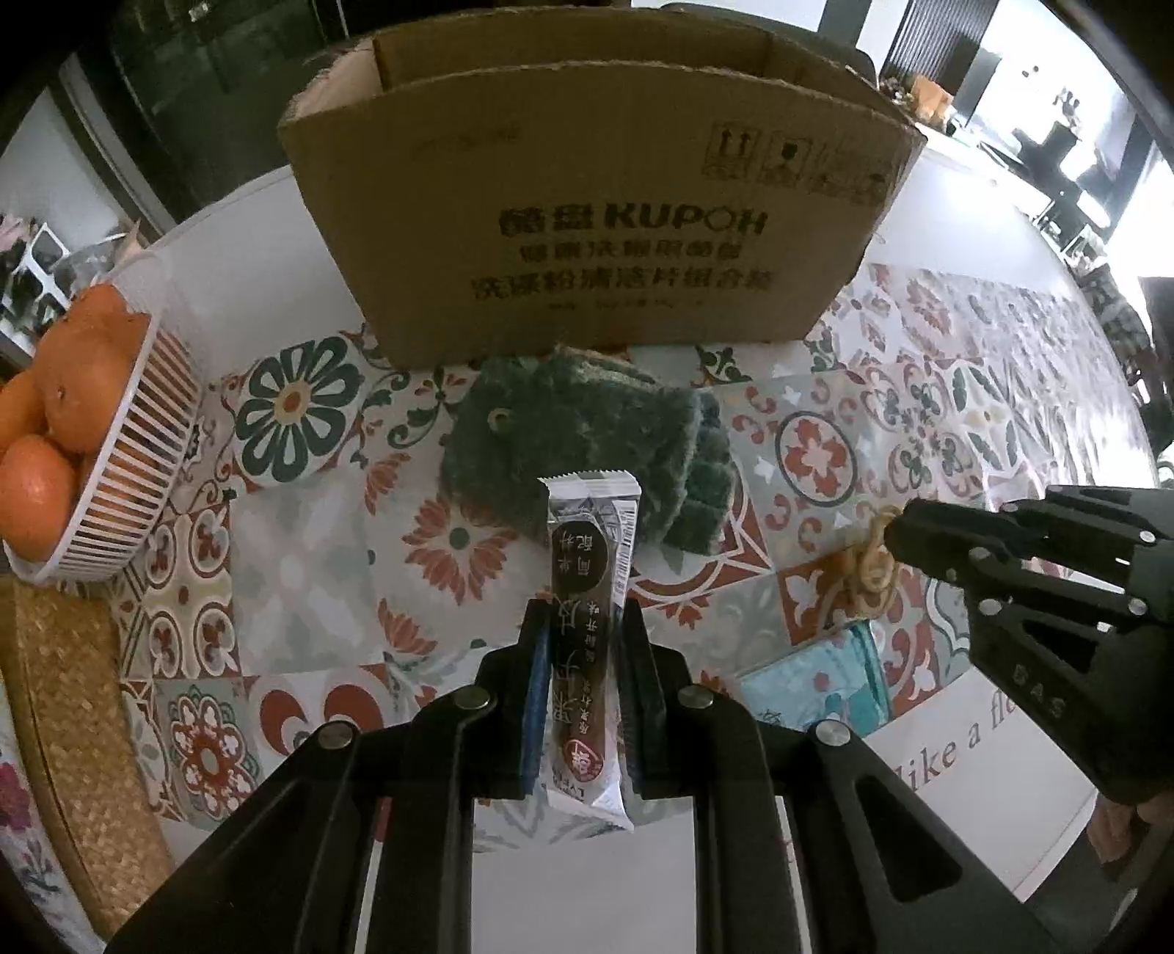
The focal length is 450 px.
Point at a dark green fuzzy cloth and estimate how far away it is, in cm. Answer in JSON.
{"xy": [580, 447], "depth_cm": 18.1}
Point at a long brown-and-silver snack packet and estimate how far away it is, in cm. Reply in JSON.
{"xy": [588, 580], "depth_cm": 11.1}
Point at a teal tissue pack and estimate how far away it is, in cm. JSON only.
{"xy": [815, 690], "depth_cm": 15.8}
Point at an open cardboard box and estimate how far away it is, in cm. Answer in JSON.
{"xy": [610, 219], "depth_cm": 14.3}
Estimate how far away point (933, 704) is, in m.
0.179
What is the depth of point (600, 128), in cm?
10.4
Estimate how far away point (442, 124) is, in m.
0.095
